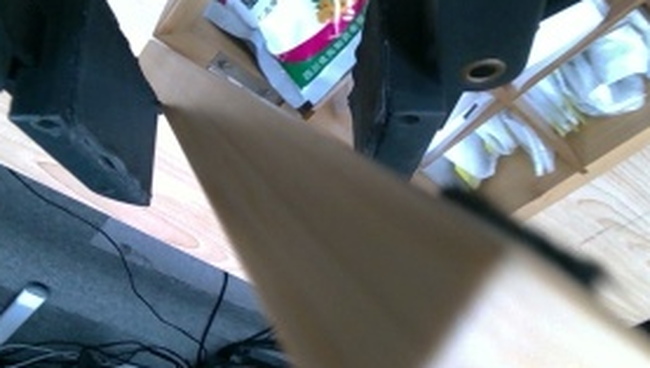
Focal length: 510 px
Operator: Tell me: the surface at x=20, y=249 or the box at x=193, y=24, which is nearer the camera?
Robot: The box at x=193, y=24
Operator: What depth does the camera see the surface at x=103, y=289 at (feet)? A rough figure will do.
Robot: 5 feet
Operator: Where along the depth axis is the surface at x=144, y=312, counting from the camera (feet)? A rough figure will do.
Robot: 5 feet
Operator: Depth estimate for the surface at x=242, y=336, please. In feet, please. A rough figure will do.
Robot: 6 feet
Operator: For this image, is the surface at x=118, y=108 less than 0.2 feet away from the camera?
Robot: No
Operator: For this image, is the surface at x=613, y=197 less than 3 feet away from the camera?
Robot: Yes
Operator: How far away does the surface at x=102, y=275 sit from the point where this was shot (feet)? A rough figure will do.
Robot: 5 feet
